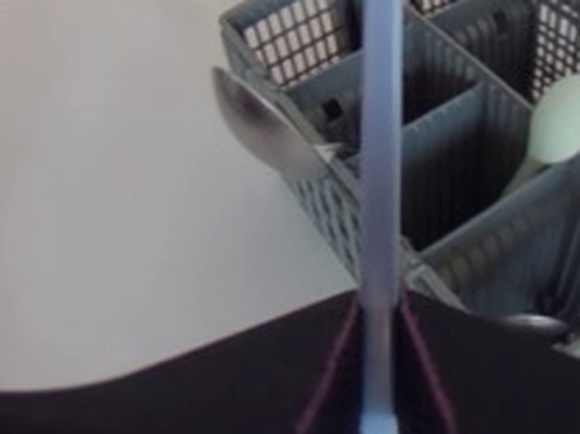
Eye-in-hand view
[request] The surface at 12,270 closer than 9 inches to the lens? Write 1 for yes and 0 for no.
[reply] 0
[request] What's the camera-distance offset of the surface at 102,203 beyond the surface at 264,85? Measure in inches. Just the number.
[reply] 5.5
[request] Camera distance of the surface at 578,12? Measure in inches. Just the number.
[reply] 10.0
